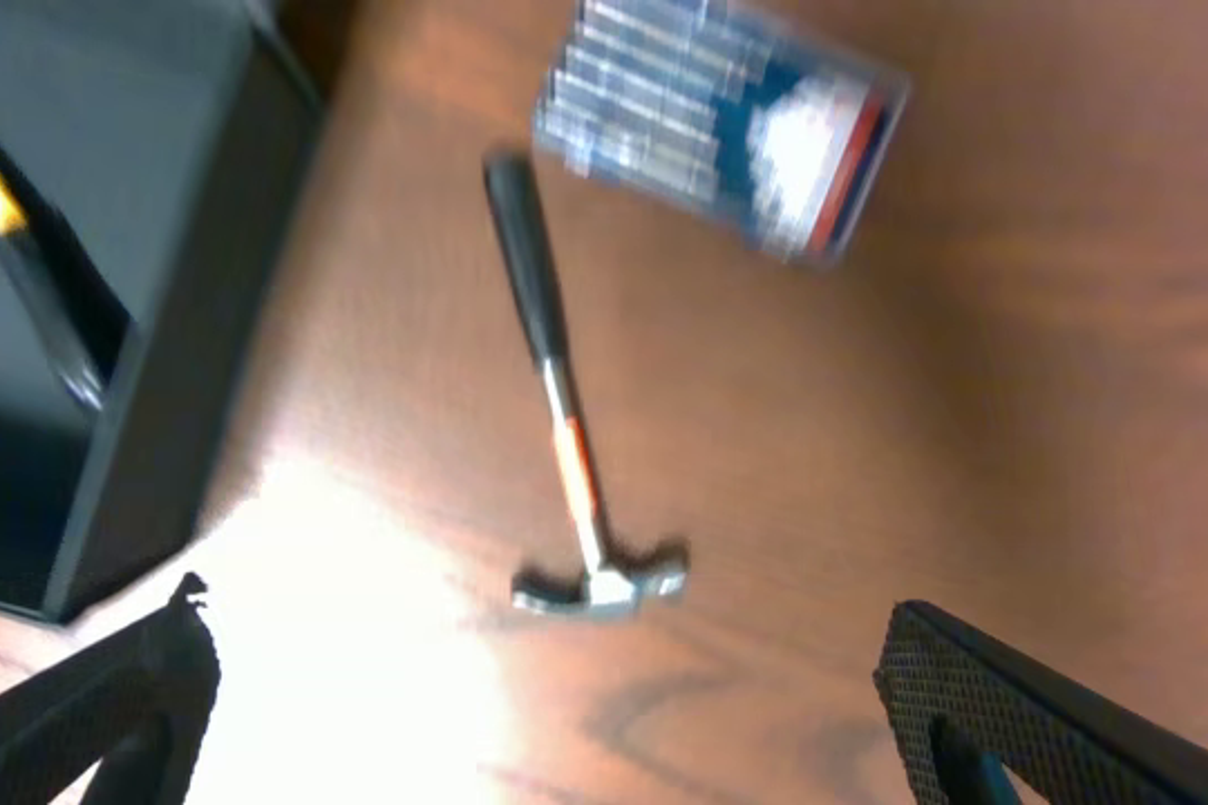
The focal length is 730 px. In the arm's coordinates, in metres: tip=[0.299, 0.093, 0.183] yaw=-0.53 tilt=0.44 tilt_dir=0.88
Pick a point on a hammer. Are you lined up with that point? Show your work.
Hammer: pixel (605, 593)
Going straight down, the gripper lands at: (507, 490)
Gap right in the image ≈ 0.039 m
Gap up in the image ≈ -0.041 m
Image right, in the arm's axes = (cos(yaw), sin(yaw)) = (cos(-0.53), sin(-0.53)) = (0.863, -0.506)
Image up, in the arm's axes = (-sin(yaw), cos(yaw)) = (0.506, 0.863)
Move = gap right × image right + gap up × image up = 0.039 × (0.863, -0.506) + (-0.041) × (0.506, 0.863) = (0.013, -0.055) m
New position = tip + move = (0.299, 0.093) + (0.013, -0.055) = (0.312, 0.038) m
Length of the move = √(0.013² + (-0.055)²) = 0.057 m
Lined up (within 0.02 m)? 0.057 ≥ 0.02, so no
